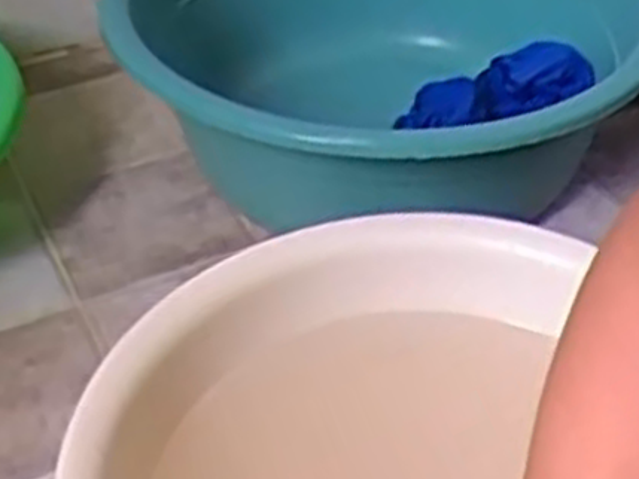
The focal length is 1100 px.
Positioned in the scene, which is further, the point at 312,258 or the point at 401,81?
the point at 401,81

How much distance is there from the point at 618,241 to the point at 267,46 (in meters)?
0.695

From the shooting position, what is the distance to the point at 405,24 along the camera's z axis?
1099 mm

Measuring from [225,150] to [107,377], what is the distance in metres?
0.217

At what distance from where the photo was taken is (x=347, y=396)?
0.739 meters

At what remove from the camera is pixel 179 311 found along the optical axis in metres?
0.681

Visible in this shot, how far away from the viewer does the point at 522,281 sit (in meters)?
0.731

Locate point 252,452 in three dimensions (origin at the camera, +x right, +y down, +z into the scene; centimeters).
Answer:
(-4.2, 13.7, 71.8)

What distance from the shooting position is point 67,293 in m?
0.890

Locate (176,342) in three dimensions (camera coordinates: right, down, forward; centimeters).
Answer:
(-8.5, 6.2, 67.5)

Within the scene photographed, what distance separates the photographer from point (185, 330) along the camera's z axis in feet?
2.236

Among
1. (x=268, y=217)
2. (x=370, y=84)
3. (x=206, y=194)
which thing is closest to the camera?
(x=268, y=217)

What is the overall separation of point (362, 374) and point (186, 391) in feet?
0.397

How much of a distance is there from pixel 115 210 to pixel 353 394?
328mm

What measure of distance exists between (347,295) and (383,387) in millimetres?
69

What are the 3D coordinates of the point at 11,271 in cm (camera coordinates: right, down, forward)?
(-24.4, 2.5, 90.8)

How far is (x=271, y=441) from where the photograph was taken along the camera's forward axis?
0.725m

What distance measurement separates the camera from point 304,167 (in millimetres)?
778

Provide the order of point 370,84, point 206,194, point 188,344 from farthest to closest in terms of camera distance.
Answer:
1. point 370,84
2. point 206,194
3. point 188,344

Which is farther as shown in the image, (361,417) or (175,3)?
(175,3)

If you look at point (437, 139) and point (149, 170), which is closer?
point (437, 139)

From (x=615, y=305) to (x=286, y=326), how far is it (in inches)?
14.35

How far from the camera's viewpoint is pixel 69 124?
108.0 centimetres
